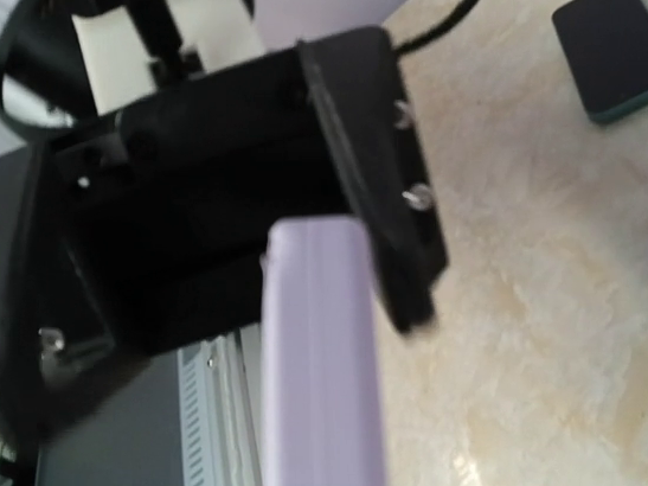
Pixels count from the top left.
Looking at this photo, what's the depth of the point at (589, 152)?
I'd say 0.380 metres.
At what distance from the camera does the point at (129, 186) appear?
Roughly 0.156 metres from the viewpoint.
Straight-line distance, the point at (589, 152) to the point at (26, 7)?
Just about 0.338 metres.
